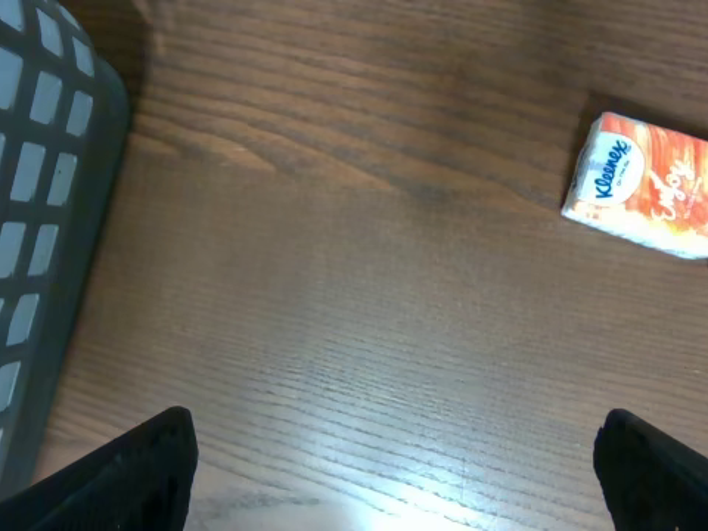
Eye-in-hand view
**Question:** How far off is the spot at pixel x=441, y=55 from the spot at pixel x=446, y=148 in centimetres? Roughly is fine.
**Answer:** About 5 cm

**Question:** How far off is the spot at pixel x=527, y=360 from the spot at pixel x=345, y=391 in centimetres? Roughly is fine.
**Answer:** About 10 cm

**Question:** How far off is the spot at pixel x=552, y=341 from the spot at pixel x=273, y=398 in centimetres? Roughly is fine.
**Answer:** About 16 cm

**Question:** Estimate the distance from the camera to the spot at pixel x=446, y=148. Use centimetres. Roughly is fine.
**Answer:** About 27 cm

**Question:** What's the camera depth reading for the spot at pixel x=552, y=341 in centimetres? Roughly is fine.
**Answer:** About 26 cm

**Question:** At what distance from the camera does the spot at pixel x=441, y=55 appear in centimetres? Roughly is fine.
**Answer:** About 27 cm

